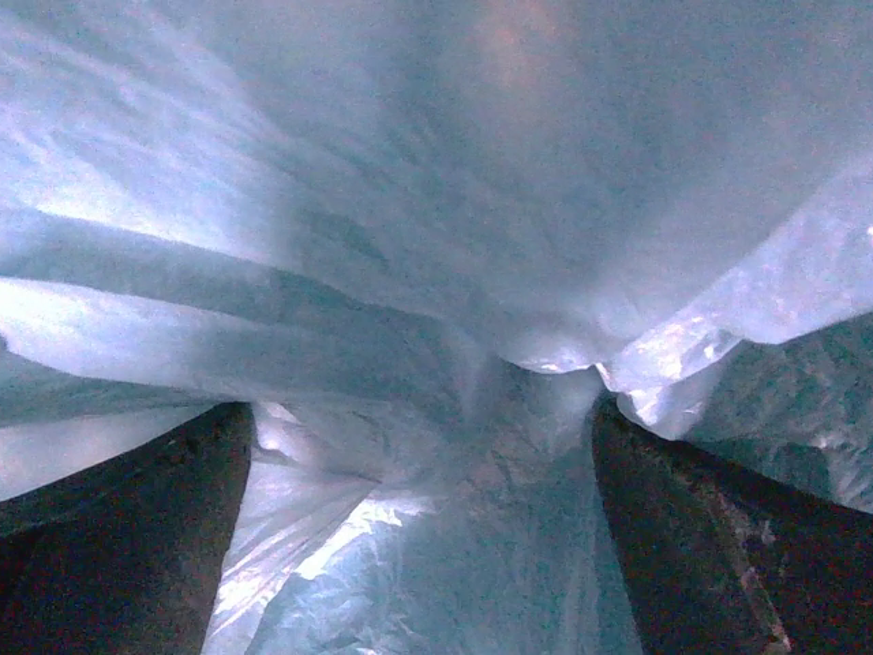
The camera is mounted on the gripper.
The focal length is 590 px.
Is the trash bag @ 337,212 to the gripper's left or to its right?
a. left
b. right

a. left

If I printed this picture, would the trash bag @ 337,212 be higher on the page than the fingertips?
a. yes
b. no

a. yes

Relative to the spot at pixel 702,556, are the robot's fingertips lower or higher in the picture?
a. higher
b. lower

a. higher

